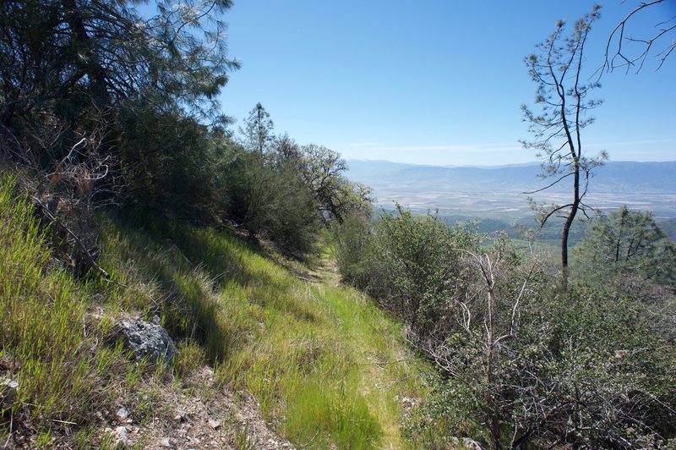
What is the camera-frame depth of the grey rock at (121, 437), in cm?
165.7
